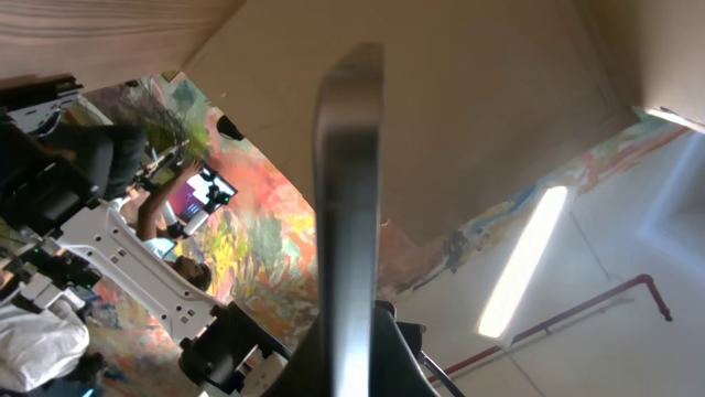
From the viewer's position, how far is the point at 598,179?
7.894 feet

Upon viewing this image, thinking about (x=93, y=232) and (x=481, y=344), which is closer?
(x=93, y=232)

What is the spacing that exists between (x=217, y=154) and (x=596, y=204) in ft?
8.538

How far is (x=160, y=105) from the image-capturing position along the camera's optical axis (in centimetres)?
216.8

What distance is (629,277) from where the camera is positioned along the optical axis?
2.253 metres

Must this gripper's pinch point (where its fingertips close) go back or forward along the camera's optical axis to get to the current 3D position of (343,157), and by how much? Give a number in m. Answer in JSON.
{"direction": "back", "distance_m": 0.044}

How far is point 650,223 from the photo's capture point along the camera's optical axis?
2.259m

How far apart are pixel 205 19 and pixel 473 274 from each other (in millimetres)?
2710

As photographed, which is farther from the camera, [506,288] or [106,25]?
[506,288]

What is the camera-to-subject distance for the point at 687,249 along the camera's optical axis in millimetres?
2163

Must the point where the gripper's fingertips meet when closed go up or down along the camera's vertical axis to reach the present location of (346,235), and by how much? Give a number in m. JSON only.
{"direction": "up", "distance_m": 0.028}

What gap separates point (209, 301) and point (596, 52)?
91.7cm

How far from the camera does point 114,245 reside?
409 millimetres

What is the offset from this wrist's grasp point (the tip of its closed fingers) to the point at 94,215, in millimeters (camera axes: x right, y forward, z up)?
(-299, 314, 15)

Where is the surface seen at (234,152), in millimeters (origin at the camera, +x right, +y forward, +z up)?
(-818, 2454, 322)

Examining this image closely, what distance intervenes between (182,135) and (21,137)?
6.604 feet

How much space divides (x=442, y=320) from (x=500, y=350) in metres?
0.484

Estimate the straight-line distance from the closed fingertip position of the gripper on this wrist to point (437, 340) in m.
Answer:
2.967

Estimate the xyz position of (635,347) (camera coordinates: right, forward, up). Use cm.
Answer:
(173.8, 217.7, -91.3)

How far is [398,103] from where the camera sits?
34.15 inches

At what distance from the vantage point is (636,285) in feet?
7.311

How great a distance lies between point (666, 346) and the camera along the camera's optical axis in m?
2.120

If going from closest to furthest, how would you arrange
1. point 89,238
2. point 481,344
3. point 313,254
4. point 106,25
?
point 89,238
point 106,25
point 481,344
point 313,254

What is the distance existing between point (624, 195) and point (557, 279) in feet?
2.290

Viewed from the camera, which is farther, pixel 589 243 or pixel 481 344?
pixel 481 344

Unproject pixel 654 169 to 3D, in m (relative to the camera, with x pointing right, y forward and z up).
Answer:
(1.944, 2.275, 0.195)

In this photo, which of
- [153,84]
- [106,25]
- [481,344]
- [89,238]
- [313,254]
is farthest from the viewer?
[313,254]
